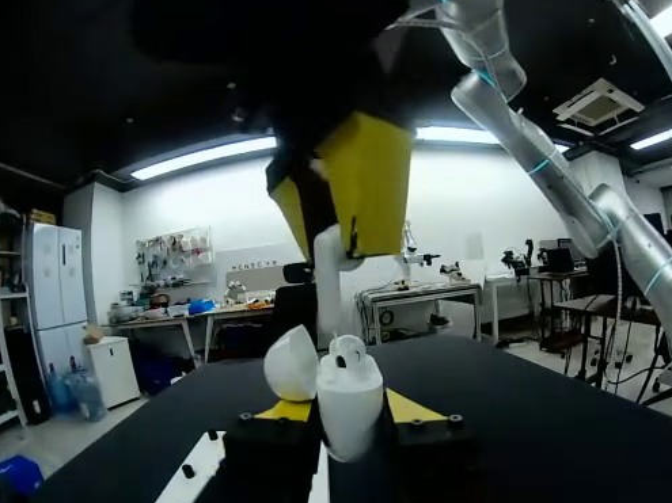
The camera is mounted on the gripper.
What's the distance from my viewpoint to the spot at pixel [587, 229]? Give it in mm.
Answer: 437 mm
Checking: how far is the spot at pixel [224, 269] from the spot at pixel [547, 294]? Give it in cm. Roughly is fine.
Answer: 383 cm
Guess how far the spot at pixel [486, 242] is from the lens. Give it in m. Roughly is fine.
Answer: 3.13 m
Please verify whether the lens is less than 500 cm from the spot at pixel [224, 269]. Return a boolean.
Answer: true
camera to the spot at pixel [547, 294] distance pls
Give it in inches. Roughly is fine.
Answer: 107 in
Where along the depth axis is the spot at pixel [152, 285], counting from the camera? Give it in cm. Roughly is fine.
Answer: 306 cm
